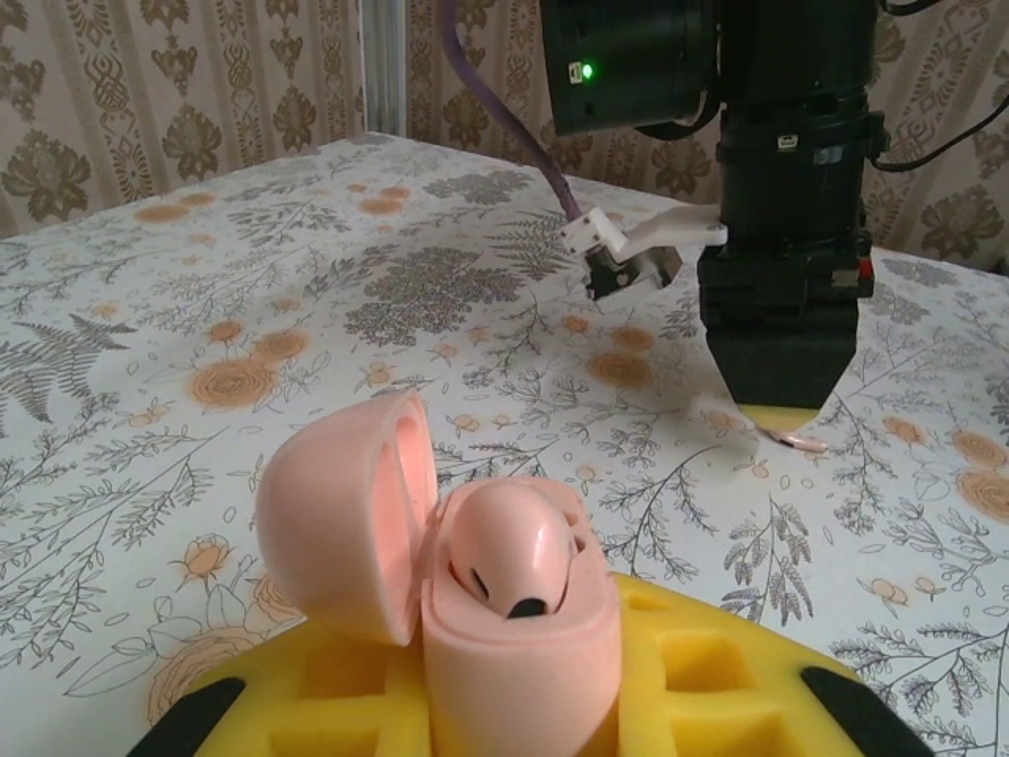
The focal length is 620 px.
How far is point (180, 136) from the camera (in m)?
0.590
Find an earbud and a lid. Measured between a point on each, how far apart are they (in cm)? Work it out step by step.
Earbud: pixel (510, 540), depth: about 5.9 cm
Lid: pixel (349, 489), depth: about 5.5 cm
Gap across the image: about 1.6 cm
Depth gap = 5.9 - 5.5 = 0.4 cm
Total distance = sqrt(gap across the image^2 + depth gap^2) = sqrt(1.6^2 + 0.4^2) = 1.6 cm
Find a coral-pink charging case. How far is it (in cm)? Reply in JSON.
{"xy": [352, 521], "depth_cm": 5.4}
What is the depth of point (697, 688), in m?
0.069
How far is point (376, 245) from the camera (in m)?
0.492
